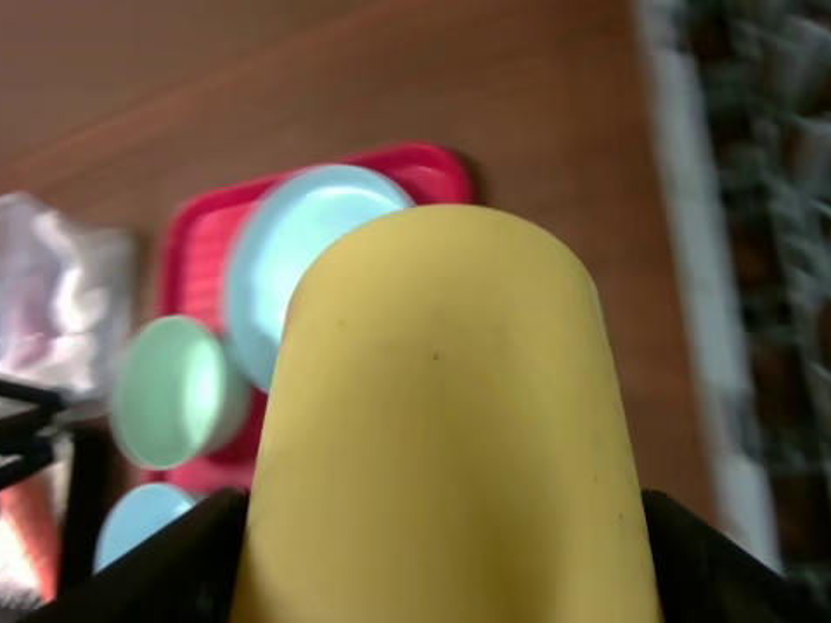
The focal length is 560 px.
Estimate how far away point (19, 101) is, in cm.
58.3
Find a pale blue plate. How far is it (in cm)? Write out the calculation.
Pixel: (338, 196)
Endpoints: (228, 341), (362, 169)
Apparent size = √((362 - 228)² + (341 - 169)²) = 218 px
Actual size ≈ 17.6 cm
Depth = focal length · actual size / apparent size = 560 · 17.6 / 218 = 45.2 cm
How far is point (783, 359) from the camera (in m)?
0.304
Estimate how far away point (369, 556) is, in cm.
6.8
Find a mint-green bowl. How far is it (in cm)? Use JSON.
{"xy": [180, 390], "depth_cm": 48.3}
